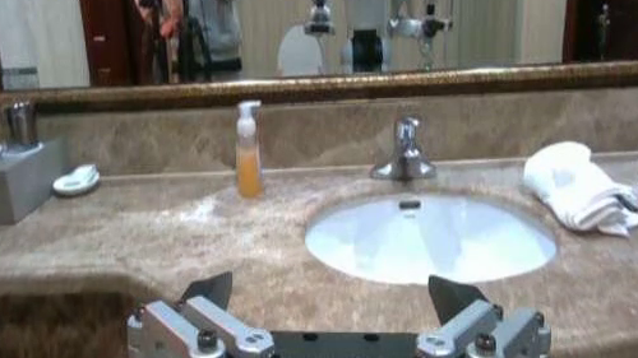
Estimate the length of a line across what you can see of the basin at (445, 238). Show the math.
Actual size ≈ 35.6 cm
Endpoints: (305, 244), (549, 234)
Size in pixels = √((549 − 305)² + (244 − 234)²) = 244 px
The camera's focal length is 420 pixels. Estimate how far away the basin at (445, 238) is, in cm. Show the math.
Depth = focal length × actual size / size in pixels = 420 × 35.6 / 244 = 61.3 cm
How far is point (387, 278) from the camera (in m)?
0.536
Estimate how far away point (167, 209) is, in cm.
72.5
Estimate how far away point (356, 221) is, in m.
0.670
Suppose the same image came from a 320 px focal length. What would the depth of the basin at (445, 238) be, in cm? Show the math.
Depth = focal length × actual size / size in pixels = 320 × 35.6 / 244 = 46.7 cm
